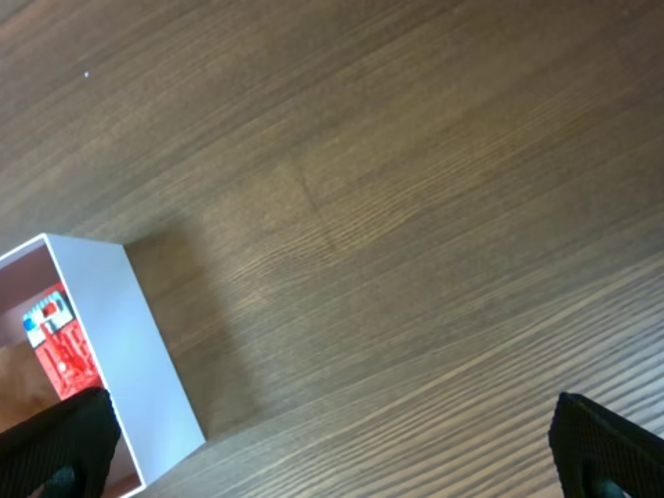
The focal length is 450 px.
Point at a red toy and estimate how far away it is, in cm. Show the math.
Pixel: (51, 325)
Opposite edges: (36, 353), (82, 333)
Size in the image = √((82 − 36)² + (353 − 333)²) = 50 px
True size ≈ 3.9 cm
Depth = focal length × true size / size in the image = 450 × 3.9 / 50 = 35.1 cm
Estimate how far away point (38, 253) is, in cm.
34.4
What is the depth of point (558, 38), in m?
0.36
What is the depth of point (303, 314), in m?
0.37
